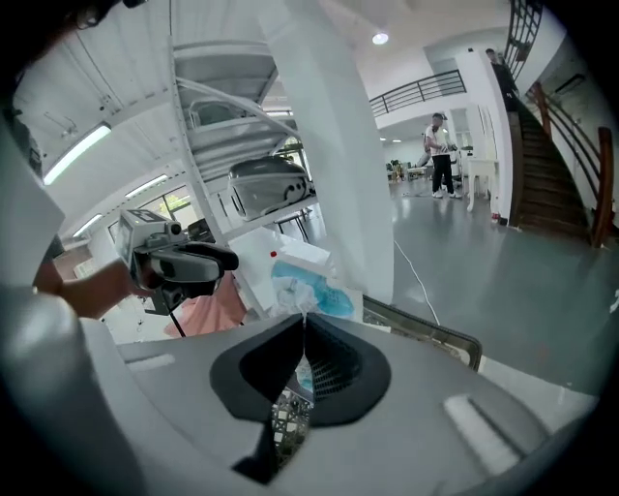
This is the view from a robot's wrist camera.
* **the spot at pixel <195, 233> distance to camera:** 160.0 cm
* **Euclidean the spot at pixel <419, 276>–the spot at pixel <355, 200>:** 95.4 cm
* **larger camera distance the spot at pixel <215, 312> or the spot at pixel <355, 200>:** The spot at pixel <215, 312>
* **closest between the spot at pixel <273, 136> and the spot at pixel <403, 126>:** The spot at pixel <273, 136>
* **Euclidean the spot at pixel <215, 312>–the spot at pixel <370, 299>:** 108.0 cm
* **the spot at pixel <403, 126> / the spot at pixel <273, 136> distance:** 680.7 cm
